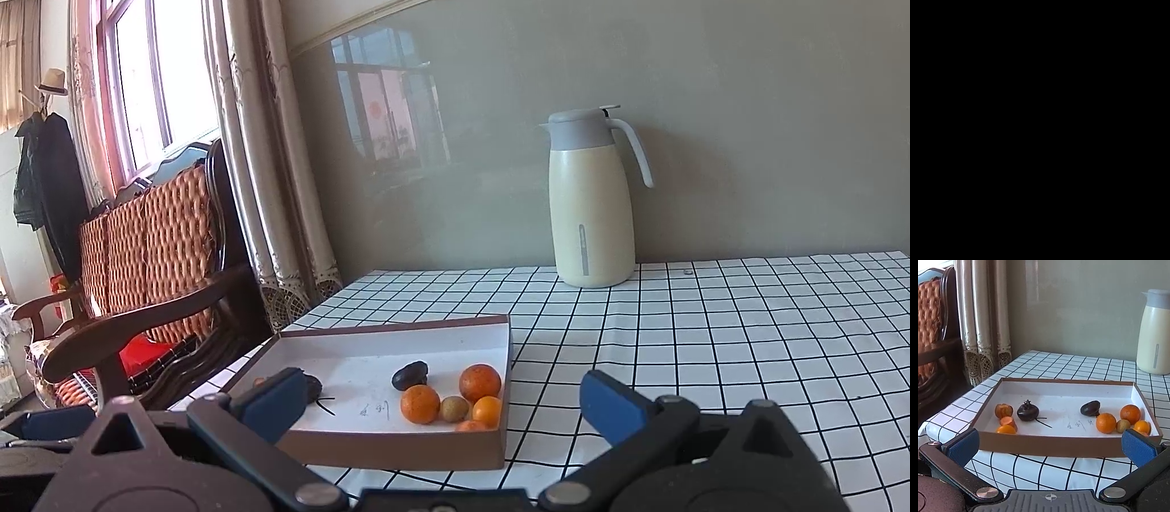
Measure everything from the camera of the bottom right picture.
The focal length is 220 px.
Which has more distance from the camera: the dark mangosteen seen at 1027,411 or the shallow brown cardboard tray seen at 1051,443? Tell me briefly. The dark mangosteen.
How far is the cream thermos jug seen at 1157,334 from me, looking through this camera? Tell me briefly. Around 0.588 m.
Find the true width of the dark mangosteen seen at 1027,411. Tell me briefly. roughly 0.040 m
